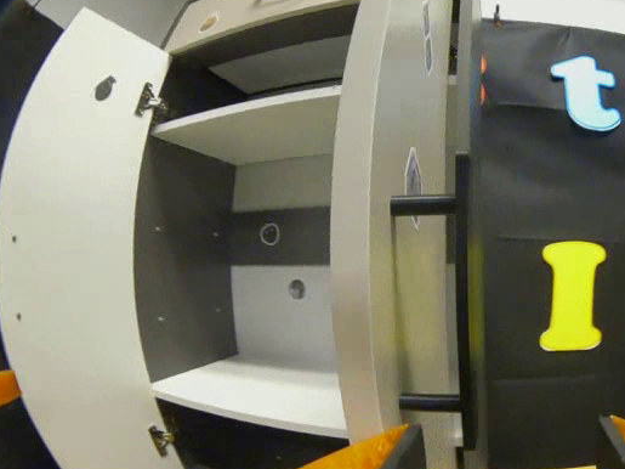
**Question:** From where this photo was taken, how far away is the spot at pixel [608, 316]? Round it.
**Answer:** 28in

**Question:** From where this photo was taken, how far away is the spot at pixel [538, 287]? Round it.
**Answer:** 32in

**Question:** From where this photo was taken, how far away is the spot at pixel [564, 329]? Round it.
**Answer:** 30in

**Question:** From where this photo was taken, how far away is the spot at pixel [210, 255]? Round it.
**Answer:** 30in

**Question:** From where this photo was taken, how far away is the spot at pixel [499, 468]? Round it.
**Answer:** 31in

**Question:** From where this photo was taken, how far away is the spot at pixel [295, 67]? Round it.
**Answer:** 27in

